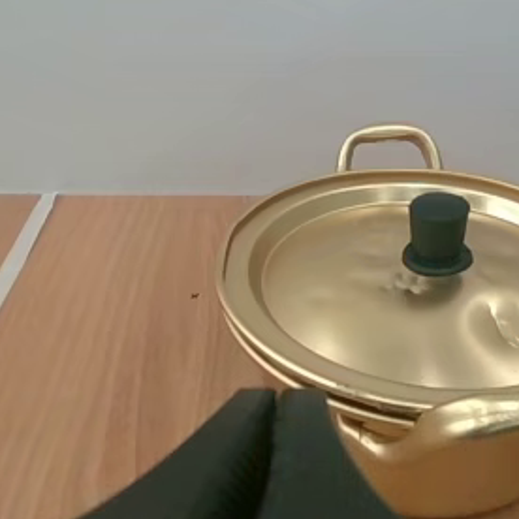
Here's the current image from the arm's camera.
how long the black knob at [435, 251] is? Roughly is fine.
3 cm

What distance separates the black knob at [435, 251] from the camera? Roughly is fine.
28 cm

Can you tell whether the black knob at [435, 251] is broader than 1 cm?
Yes

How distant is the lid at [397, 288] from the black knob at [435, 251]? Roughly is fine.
2 cm

